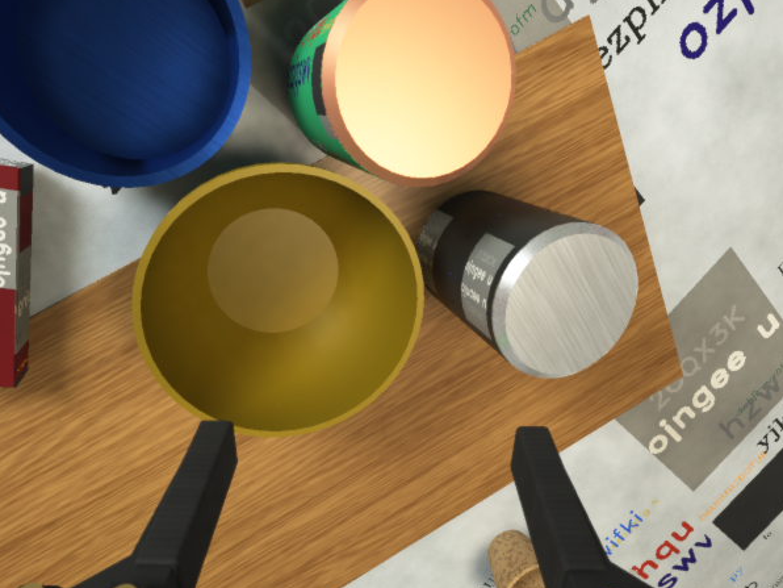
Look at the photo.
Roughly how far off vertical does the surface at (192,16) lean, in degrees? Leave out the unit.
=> 90
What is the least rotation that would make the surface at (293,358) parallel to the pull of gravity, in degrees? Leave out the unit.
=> 35
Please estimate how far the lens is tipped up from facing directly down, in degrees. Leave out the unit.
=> 25
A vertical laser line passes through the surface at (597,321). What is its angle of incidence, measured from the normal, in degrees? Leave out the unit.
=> 0
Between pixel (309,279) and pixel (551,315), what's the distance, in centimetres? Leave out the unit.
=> 14.1
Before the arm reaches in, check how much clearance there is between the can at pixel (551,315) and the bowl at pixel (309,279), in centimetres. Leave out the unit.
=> 1.8
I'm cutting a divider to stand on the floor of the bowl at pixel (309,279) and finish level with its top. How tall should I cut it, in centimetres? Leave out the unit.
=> 6.6
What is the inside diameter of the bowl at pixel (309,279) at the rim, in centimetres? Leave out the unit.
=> 12.5
